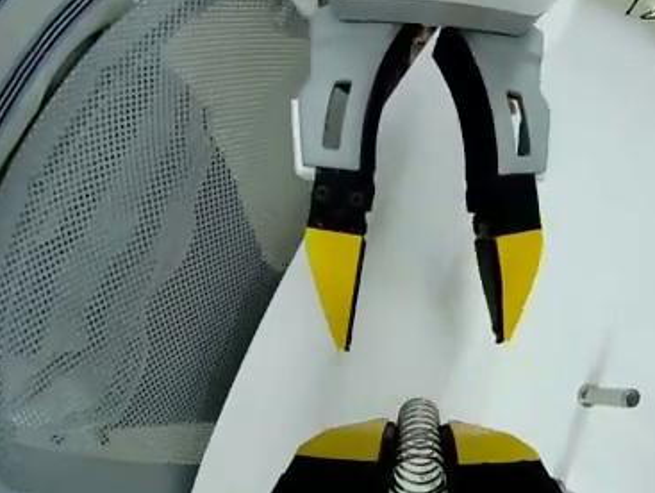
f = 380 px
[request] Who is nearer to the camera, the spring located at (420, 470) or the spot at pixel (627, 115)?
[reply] The spring located at (420, 470).
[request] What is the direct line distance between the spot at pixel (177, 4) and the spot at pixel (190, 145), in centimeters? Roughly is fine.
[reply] Around 10cm.
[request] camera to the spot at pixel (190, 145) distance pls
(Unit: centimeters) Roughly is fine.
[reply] Around 24cm.
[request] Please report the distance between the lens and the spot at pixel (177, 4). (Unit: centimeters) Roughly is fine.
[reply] Around 19cm.
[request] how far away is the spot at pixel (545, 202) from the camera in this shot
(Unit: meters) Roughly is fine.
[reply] Around 0.25m.
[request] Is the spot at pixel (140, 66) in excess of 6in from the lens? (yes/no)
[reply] Yes.
